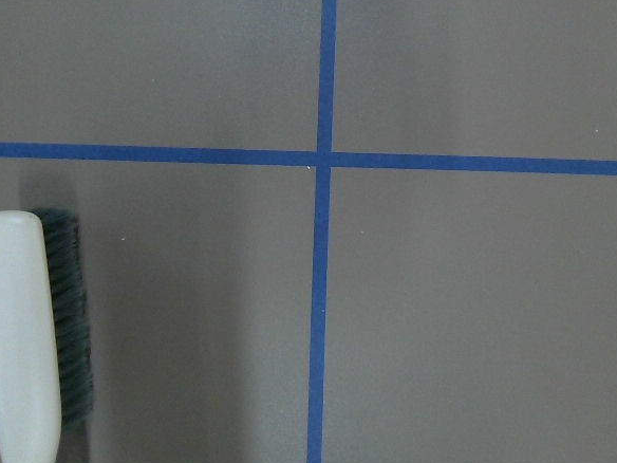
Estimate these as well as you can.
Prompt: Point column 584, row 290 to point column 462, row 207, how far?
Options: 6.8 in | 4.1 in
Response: 4.1 in

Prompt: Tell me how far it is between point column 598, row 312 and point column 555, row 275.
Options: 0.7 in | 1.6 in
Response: 1.6 in

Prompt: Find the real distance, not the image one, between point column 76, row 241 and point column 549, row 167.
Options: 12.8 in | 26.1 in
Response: 12.8 in

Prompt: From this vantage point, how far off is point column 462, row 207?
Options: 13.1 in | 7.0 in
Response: 13.1 in

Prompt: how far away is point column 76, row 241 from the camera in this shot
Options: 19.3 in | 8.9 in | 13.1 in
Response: 13.1 in

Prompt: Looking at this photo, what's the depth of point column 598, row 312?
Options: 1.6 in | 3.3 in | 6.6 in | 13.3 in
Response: 13.3 in

